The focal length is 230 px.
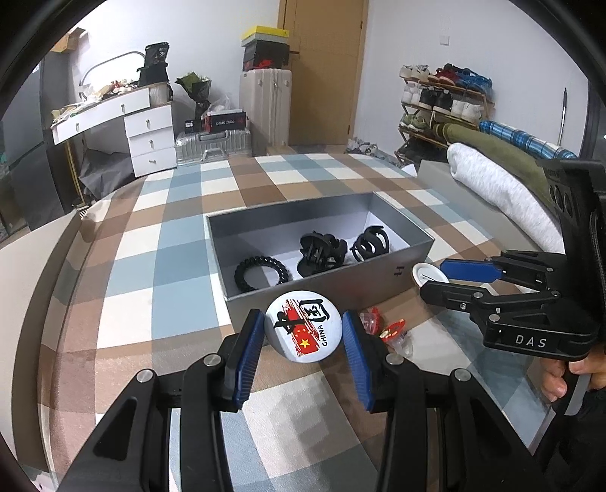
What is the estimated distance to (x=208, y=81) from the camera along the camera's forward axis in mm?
1220

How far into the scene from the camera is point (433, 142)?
1234 millimetres

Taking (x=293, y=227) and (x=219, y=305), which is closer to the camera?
(x=219, y=305)

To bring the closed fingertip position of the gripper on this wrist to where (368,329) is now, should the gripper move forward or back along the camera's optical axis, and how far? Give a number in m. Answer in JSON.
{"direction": "forward", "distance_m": 0.044}

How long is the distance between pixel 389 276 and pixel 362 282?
0.030 metres

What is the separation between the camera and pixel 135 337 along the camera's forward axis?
155 millimetres

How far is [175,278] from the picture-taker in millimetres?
211

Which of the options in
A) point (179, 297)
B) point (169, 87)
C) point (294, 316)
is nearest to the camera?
point (294, 316)

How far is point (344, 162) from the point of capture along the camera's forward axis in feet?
1.718

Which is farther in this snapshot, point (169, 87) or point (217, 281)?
point (169, 87)

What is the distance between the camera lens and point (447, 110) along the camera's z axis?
39.44 inches

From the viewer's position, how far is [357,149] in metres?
1.832

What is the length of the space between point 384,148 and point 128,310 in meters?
2.214

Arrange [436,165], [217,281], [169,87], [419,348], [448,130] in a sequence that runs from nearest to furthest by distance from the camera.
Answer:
[419,348]
[217,281]
[448,130]
[436,165]
[169,87]

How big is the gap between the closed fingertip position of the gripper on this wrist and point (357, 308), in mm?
80

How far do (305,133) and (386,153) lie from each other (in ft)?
2.625

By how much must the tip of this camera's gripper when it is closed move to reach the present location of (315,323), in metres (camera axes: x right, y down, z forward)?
(0.007, -0.001, -0.011)

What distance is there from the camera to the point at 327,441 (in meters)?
0.117

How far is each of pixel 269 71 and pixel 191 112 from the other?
74.9cm

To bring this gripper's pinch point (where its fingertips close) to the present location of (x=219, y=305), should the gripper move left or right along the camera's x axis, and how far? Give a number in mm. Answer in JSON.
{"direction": "left", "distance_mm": 74}

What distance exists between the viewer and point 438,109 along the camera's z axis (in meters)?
1.024

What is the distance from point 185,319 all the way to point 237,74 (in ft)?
6.584

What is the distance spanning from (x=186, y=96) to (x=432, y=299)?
2037mm

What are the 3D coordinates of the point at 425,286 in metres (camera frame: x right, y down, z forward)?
(0.092, 0.021, 0.158)

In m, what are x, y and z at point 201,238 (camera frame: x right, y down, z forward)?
(-0.123, -0.024, 0.262)

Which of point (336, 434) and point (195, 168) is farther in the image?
point (195, 168)

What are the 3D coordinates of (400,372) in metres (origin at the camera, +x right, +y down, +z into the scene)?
(0.033, 0.039, 0.068)
